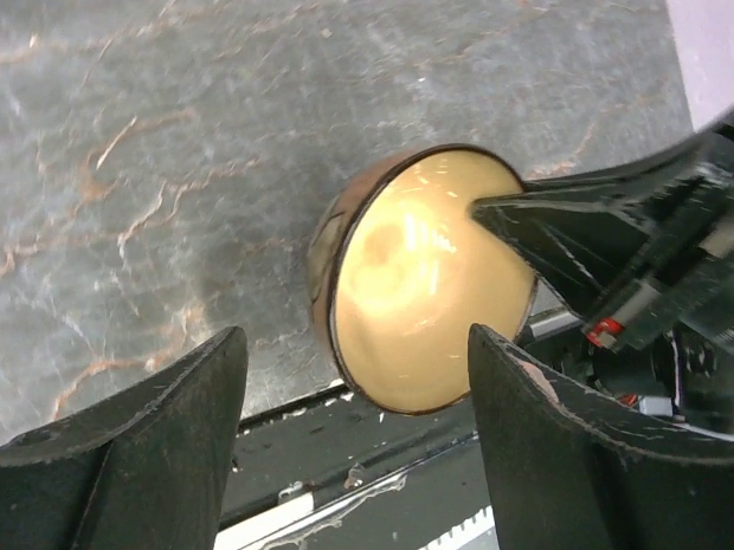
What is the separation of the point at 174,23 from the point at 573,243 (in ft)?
0.804

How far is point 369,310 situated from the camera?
28.2cm

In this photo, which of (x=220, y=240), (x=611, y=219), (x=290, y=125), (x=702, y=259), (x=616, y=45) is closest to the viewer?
(x=702, y=259)

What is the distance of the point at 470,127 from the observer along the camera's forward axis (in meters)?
0.398

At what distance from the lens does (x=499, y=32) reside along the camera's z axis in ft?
1.402

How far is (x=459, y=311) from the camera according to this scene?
0.944 feet

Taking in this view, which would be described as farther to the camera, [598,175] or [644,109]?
[644,109]

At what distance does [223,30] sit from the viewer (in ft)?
0.981

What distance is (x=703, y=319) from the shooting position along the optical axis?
201 mm

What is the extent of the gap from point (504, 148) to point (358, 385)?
0.269m

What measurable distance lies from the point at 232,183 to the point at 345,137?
85 mm

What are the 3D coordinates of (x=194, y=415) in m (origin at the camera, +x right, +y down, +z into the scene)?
(-0.034, 0.028, 0.101)

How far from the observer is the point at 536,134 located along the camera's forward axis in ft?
1.439

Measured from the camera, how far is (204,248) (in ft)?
0.921

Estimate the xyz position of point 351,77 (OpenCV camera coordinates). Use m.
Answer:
(-0.011, -0.133, 0.344)

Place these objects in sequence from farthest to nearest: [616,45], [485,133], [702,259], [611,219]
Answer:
[616,45] → [485,133] → [611,219] → [702,259]

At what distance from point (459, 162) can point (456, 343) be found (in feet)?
0.323

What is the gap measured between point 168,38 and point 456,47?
21.9 centimetres

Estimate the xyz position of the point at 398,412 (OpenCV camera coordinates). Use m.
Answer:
(0.015, 0.064, 0.239)

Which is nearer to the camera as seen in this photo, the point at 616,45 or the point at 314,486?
the point at 314,486

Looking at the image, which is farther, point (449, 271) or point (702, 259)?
point (449, 271)

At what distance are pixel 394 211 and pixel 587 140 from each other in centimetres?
28.9

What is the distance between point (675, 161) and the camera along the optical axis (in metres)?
0.200
